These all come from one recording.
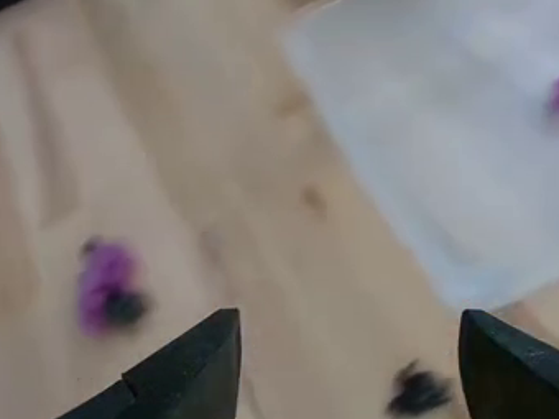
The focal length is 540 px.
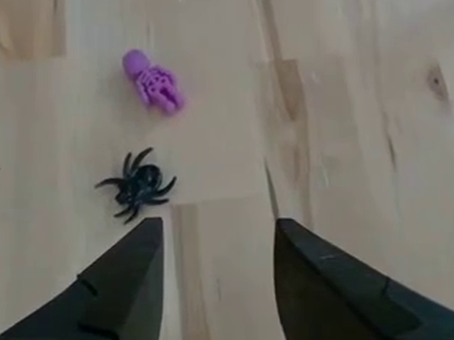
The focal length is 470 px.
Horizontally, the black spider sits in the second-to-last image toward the right.
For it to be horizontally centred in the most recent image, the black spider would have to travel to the right.
